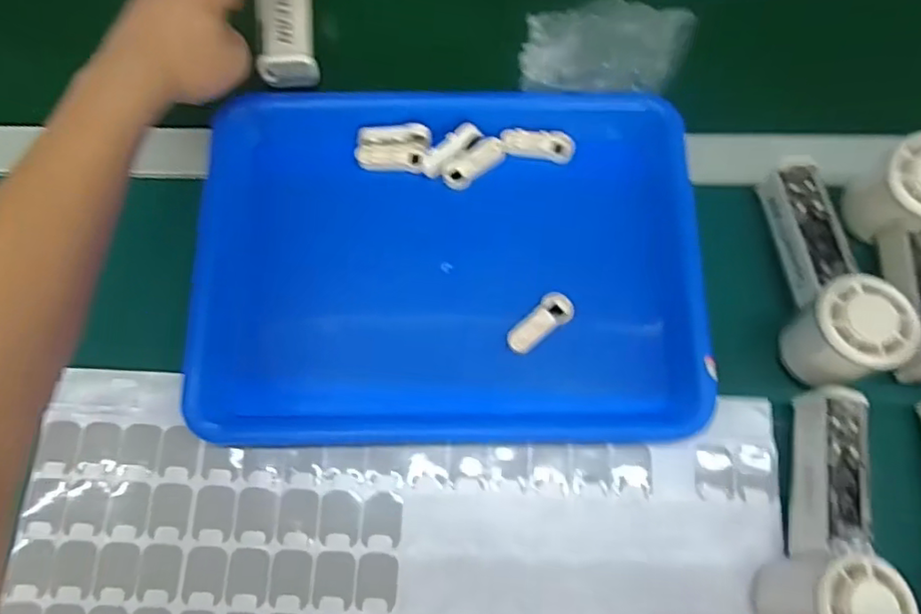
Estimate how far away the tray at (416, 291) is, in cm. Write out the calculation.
Edges: (193, 268), (702, 268)
True size ≈ 35.6 cm
Size in pixels = 702 − 193 = 509 px
Focal length ≈ 600 px
Depth = focal length × true size / size in pixels = 600 × 35.6 / 509 = 42.0 cm
